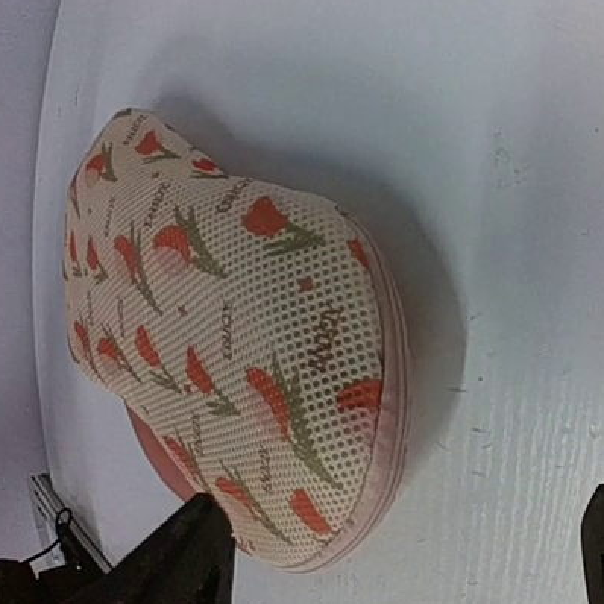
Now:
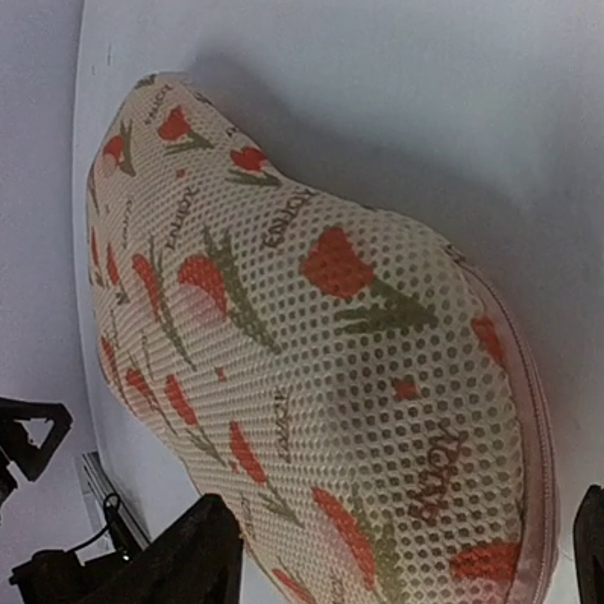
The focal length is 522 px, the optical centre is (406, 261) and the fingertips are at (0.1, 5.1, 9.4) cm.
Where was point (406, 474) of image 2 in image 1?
[306, 338]
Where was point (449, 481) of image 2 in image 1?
[333, 340]
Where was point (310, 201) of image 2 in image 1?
[249, 184]
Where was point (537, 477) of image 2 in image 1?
[391, 336]
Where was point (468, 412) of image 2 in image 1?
[344, 293]
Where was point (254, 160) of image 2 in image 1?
[209, 165]
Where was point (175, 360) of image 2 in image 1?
[146, 312]
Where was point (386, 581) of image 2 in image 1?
[295, 424]
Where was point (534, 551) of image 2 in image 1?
[392, 389]
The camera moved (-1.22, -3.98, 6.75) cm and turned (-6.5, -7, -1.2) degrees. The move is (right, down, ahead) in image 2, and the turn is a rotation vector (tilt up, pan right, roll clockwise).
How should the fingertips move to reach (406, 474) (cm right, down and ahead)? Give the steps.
Same point in image 1: (306, 338)
Lens distortion: large, but it mostly cancels out here
Corrected for the turn = (306, 338) rotated by (6.5, 7, 1.2) degrees = (371, 276)
Shift in y = 276 - 474 = -198 px
Pixels from centre = 276 - 261 = 15 px
Depth = (focal length · move down - pixels from centre · move ahead) / shift = (522 · (-3.98) - 15 · 6.75) / (-198) = (-2077.56 - 101.25) / (-198) = -2178.81 / (-198) = 11.0 cm
Right of the camera ≈ 0.0 cm
Down from the camera ≈ 4.8 cm
From the fingertips = (right, down, depth) - fingertips = (0.0, 4.8, 11.0) - (0.1, 5.1, 9.4) = (-0.1, -0.3, 1.6) cm
If I closed now, would that point be between the fingertips? no
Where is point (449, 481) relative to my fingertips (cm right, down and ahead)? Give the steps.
Same point in image 1: (333, 340)
Lens distortion: large, but it mostly cancels out here
Corrected for the turn = (333, 340) rotated by (6.5, 7, 1.2) degrees = (397, 279)
Shift in y = 279 - 481 = -202 px
Pixels from centre = 279 - 261 = 18 px
Depth = (focal length · move down - pixels from centre · move ahead) / shift = (522 · (-3.98) - 18 · 6.75) / (-202) = (-2077.56 - 121.5) / (-202) = -2199.06 / (-202) = 10.9 cm
Right of the camera ≈ 1.0 cm
Down from the camera ≈ 4.9 cm
From the fingertips = (right, down, depth) - fingertips = (1.0, 4.9, 10.9) - (0.1, 5.1, 9.4) = (0.9, -0.2, 1.5) cm
If I closed now, would that point be between the fingertips? maybe
